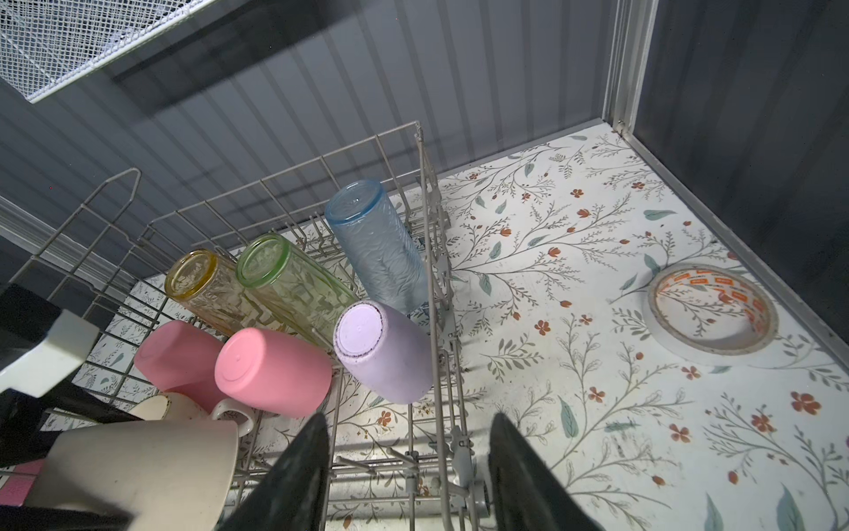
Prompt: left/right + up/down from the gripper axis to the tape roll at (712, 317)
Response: 30.3 cm to the right, then 9.3 cm down

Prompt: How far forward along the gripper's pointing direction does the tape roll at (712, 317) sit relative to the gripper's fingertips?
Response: 17.3 cm

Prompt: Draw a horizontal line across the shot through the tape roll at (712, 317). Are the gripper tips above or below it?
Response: below

